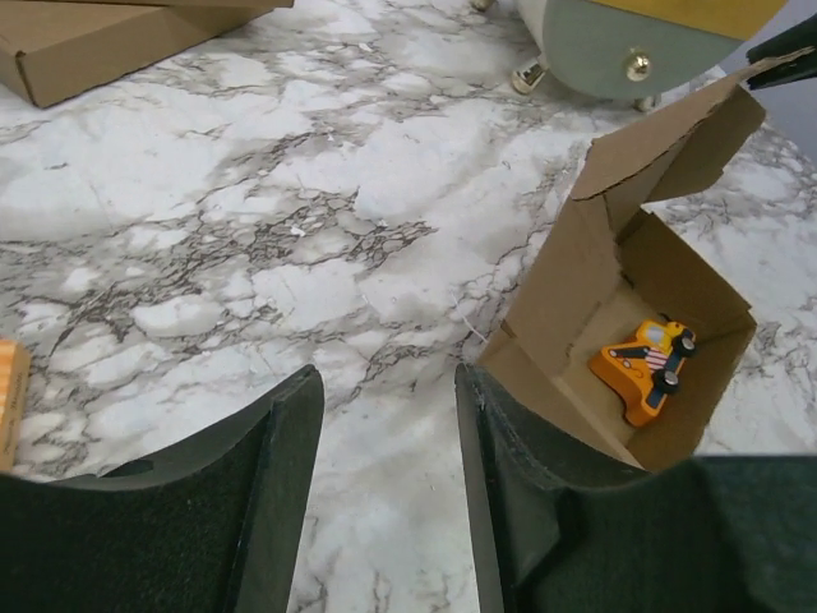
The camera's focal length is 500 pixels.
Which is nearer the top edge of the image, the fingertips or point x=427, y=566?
The fingertips are nearer the top of the image than point x=427, y=566.

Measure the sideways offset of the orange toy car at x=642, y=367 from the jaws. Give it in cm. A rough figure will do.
About 14 cm right, I think.

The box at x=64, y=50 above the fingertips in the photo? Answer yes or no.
Yes.

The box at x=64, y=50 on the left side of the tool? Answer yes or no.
yes

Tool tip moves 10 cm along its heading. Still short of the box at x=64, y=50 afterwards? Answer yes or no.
yes

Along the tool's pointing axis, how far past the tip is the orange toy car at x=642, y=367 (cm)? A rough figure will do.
Approx. 8 cm.

